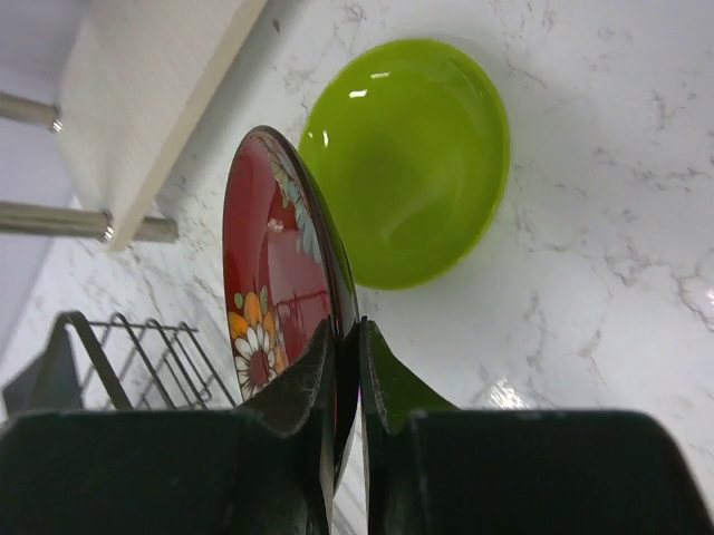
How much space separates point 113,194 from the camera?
0.367 m

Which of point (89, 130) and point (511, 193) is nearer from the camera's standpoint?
point (511, 193)

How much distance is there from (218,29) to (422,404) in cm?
30.6

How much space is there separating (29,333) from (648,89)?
78.5 centimetres

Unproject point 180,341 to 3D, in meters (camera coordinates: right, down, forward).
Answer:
(-0.170, 0.071, 0.422)

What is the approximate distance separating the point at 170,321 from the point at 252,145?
11.40 inches

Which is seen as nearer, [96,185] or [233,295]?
[233,295]

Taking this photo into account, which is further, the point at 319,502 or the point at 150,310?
the point at 150,310

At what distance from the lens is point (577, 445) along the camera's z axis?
0.033m

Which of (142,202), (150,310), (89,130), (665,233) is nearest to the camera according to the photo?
(665,233)

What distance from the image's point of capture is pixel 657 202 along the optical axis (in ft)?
0.666

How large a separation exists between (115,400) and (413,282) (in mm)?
206

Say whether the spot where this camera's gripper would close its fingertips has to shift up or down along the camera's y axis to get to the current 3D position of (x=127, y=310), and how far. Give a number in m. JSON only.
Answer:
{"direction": "down", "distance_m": 0.026}

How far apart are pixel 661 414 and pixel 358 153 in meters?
0.221

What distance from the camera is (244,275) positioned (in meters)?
0.234

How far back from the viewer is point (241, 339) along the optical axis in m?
0.244

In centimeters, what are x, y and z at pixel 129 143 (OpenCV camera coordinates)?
(-18.4, -10.3, 35.5)

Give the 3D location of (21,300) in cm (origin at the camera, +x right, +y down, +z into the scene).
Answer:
(-50.9, 4.9, 65.9)

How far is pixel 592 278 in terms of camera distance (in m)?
0.219

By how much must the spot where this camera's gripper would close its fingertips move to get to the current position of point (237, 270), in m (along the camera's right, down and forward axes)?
(-0.063, -0.020, 0.089)

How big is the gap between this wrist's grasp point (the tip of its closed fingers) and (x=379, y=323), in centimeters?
14.4

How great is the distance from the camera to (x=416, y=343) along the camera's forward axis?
276mm

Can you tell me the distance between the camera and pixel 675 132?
0.652 feet

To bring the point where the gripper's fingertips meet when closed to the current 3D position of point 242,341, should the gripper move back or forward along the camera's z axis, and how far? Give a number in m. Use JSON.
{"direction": "forward", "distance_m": 0.095}

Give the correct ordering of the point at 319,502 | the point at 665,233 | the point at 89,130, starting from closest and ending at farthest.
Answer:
1. the point at 319,502
2. the point at 665,233
3. the point at 89,130

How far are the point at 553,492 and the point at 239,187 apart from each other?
8.30 inches

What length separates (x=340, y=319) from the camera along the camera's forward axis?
0.433ft
